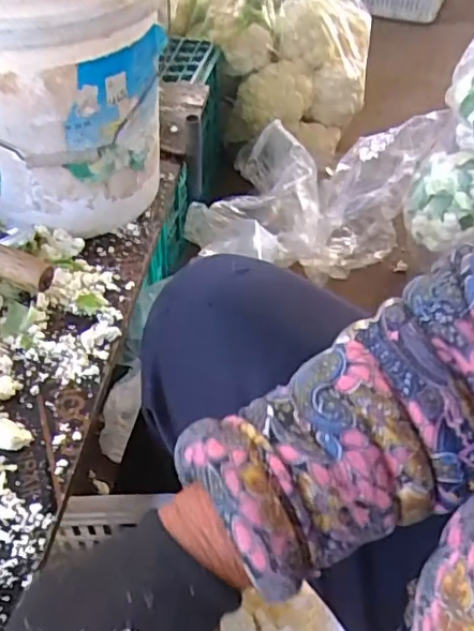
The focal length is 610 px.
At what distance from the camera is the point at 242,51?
4.293 feet

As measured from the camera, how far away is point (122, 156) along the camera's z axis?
0.659m

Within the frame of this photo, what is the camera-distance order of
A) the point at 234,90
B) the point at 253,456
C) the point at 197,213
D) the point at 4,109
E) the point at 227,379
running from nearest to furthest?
the point at 253,456, the point at 227,379, the point at 4,109, the point at 197,213, the point at 234,90

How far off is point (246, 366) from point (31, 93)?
0.330 metres

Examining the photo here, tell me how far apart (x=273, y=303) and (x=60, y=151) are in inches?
11.75

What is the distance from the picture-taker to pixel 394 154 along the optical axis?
4.211 ft

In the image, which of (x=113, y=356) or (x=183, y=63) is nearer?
(x=113, y=356)

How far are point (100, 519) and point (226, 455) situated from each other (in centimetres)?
34.0

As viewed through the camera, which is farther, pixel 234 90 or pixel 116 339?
pixel 234 90

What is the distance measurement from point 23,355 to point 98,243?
0.180m

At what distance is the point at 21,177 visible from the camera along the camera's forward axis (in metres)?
0.625

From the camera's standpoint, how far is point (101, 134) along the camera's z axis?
622 millimetres

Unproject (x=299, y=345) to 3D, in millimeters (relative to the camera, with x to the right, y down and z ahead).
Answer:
(45, 23, 448)

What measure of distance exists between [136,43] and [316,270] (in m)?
0.576

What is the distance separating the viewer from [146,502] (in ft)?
1.864

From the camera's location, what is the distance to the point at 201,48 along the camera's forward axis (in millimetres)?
1272

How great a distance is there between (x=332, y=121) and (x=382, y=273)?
392 millimetres

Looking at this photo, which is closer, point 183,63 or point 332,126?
point 183,63

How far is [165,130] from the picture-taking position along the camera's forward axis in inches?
34.79

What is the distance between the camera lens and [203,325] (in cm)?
44.3

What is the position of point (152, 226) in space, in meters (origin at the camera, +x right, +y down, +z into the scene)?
(-0.100, -0.101, 0.724)

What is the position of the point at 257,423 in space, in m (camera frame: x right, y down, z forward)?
(0.010, 0.057, 0.314)

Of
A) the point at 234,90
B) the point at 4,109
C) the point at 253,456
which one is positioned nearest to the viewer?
the point at 253,456
